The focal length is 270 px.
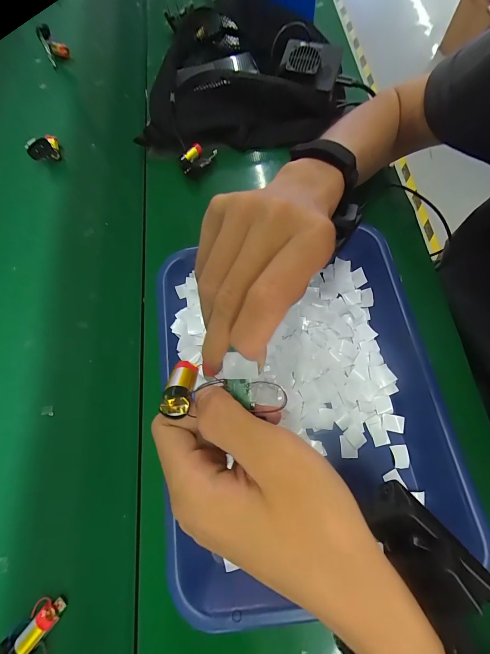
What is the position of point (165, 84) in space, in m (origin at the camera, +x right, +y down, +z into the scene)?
(-0.105, -0.321, 0.364)

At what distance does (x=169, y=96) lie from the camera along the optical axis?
0.366 metres

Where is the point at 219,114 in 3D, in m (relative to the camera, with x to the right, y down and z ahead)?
(-0.035, -0.291, 0.377)

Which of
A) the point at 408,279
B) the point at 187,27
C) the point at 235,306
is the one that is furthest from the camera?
the point at 187,27

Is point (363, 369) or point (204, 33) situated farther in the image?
point (204, 33)

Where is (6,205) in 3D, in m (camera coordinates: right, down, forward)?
(-0.387, -0.197, 0.446)

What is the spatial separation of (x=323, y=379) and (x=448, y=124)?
0.820 feet

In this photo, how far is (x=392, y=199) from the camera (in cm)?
34.1

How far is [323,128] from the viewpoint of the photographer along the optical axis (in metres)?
0.403

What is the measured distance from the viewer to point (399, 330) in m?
0.283

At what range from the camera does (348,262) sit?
0.322 metres

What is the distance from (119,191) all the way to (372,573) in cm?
60.8

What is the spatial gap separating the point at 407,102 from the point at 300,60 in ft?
0.558

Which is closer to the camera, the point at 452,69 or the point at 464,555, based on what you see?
the point at 464,555

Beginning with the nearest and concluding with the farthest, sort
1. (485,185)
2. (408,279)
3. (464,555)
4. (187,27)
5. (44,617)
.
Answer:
(464,555) < (44,617) < (408,279) < (187,27) < (485,185)

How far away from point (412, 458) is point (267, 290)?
24.2 centimetres

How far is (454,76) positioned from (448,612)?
0.365 meters

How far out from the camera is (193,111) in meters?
0.374

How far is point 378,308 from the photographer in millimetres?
295

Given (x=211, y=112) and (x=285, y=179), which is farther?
(x=211, y=112)

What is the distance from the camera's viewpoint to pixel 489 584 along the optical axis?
5.92 inches

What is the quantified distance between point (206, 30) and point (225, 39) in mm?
47

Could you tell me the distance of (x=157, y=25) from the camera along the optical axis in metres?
0.494
